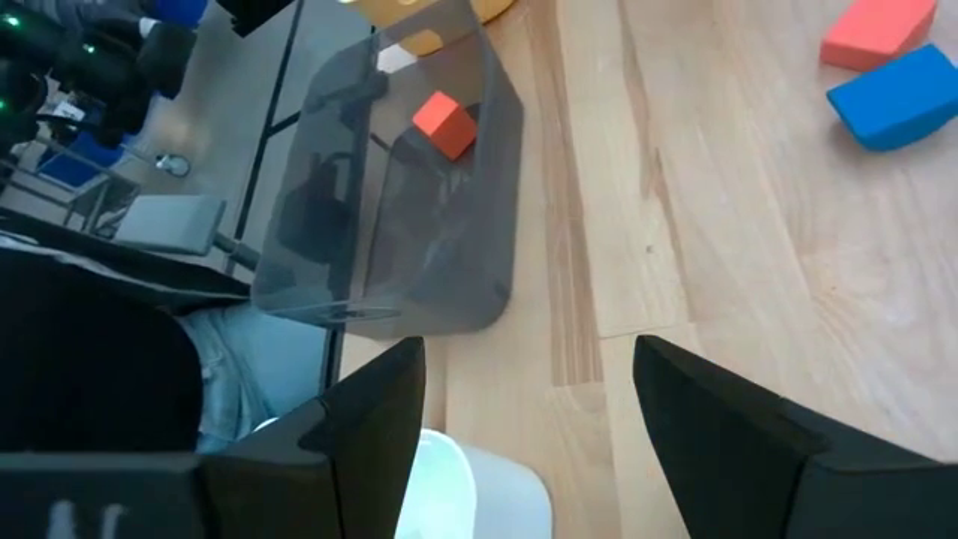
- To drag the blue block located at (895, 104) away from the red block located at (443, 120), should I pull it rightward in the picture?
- yes
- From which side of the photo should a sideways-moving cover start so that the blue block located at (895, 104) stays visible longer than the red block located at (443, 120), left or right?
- left
